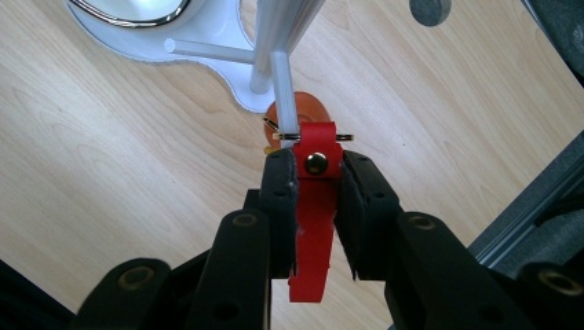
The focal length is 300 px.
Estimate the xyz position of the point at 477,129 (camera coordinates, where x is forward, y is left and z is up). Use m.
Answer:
(0.356, -0.222, 0.042)

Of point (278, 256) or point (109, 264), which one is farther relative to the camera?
point (109, 264)

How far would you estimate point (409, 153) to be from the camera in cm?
34.8

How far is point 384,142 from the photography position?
13.47 inches

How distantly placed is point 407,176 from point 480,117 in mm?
113

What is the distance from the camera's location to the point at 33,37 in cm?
28.3

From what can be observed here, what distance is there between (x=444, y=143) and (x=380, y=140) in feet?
0.260

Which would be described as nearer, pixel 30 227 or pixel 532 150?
pixel 30 227

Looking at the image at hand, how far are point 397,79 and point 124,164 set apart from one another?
30.7 cm

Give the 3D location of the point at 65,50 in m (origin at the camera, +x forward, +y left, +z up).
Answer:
(0.288, 0.219, 0.111)

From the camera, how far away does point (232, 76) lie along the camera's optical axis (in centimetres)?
29.8

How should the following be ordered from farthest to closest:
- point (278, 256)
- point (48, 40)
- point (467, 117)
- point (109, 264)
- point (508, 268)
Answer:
point (508, 268), point (467, 117), point (109, 264), point (48, 40), point (278, 256)

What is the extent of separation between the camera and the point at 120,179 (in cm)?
30.9

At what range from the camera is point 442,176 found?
1.174ft

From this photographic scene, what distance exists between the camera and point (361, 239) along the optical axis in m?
0.078

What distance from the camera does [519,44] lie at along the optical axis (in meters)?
0.348

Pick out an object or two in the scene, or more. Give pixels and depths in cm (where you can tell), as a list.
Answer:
- white peg (284,88)
- red strap (313,233): 10.4 cm
- orange charm (313,107)

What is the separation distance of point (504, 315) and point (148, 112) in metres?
0.323
